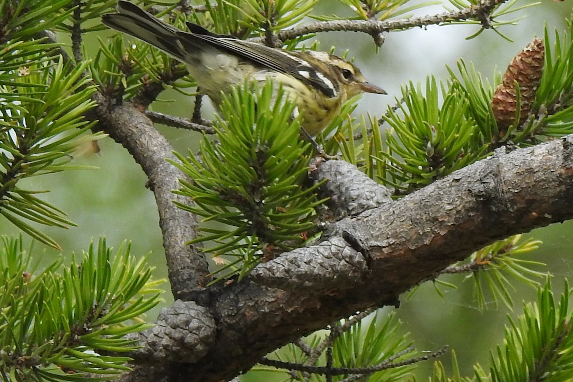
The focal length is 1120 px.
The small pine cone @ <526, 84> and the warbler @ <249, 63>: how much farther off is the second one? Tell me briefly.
Around 17.4 cm deeper.
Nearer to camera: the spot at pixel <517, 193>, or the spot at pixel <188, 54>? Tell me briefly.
The spot at pixel <517, 193> is closer to the camera.
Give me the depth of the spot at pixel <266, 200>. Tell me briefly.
It's about 36.7 cm away.
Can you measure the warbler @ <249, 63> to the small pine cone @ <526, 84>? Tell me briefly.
Looks like 20.1 cm.
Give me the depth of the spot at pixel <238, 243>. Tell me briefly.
The spot at pixel <238, 243> sits about 38.6 cm away.
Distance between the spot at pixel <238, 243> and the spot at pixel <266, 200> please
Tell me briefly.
Straight line: 2.7 cm.
